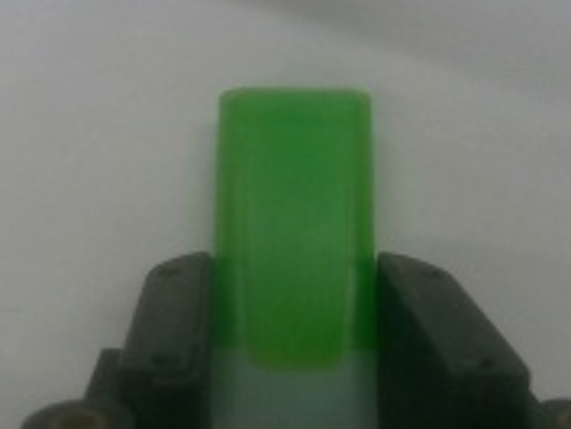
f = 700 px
How far is point (414, 114) from the highlighter @ (291, 359)? -> Roughly 5.9 cm.
Which of point (311, 295) and point (550, 295) is the camera farther from? -> Point (550, 295) is further away.
The highlighter @ (291, 359) — depth? -> It's roughly 8.0 cm from the lens.
From this vantage point, how far off is point (346, 188)? -> It's about 8.5 cm away.
